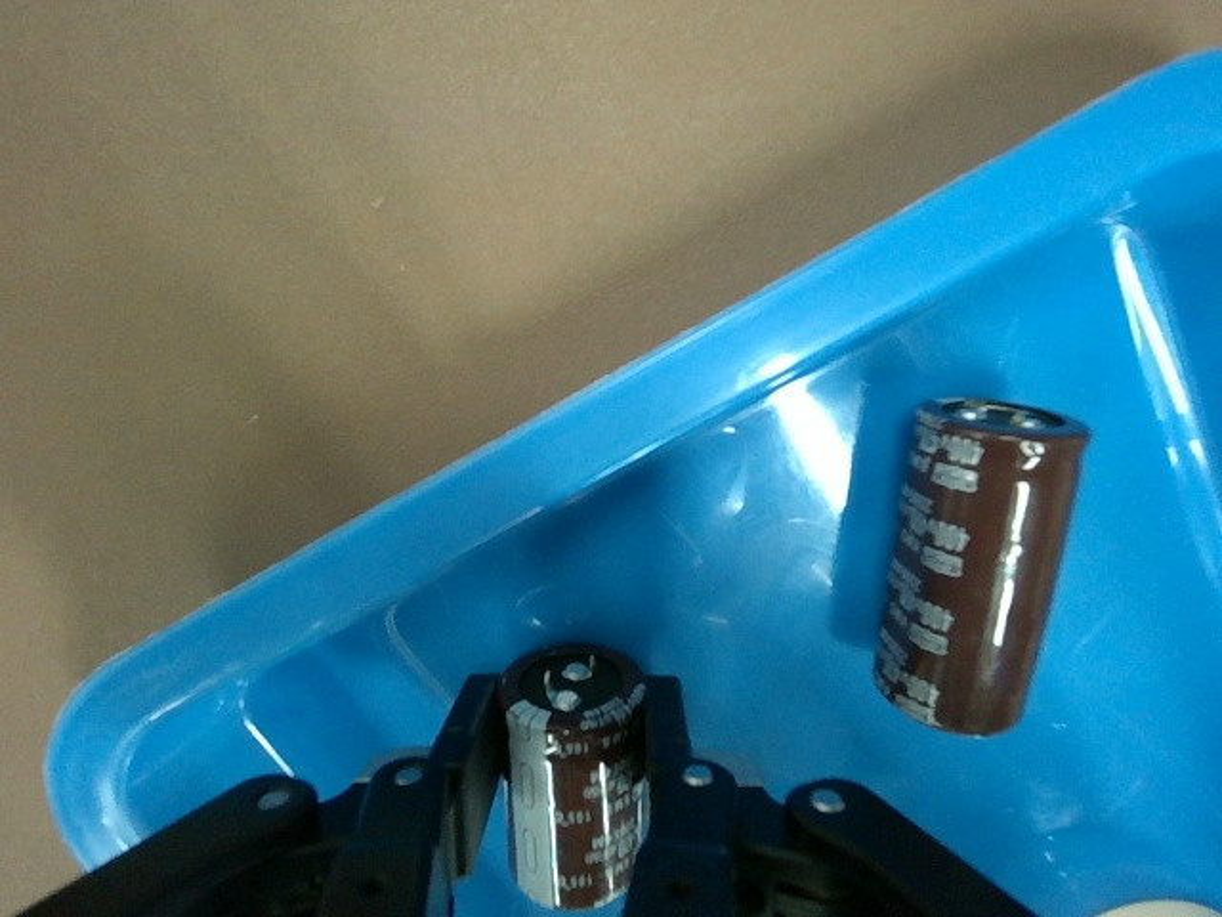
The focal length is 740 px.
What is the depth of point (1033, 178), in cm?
11.1
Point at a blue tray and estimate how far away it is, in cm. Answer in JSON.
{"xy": [690, 516], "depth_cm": 15.8}
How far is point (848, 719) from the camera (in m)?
0.176
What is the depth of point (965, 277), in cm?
11.6
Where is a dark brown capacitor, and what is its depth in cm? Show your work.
Position in the image: (986, 497)
Edges: (943, 727), (1006, 403)
Apparent size = √((1006 - 943)² + (727 - 403)²) = 330 px
Actual size ≈ 6.4 cm
Depth = focal length · actual size / apparent size = 740 · 6.4 / 330 = 14.4 cm
